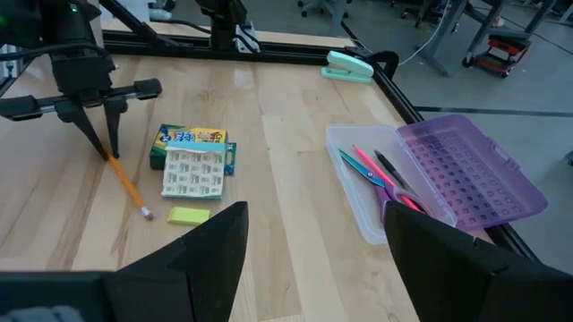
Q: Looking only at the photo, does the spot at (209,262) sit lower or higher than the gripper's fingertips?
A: In the photo, the spot at (209,262) appears lower than the gripper's fingertips.
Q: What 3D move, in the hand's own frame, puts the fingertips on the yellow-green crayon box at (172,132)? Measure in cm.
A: Move 17.9 centimetres to the left, 5.2 centimetres down and 31.3 centimetres forward.
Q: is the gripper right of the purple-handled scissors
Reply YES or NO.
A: NO
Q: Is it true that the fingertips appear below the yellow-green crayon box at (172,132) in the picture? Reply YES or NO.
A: YES.
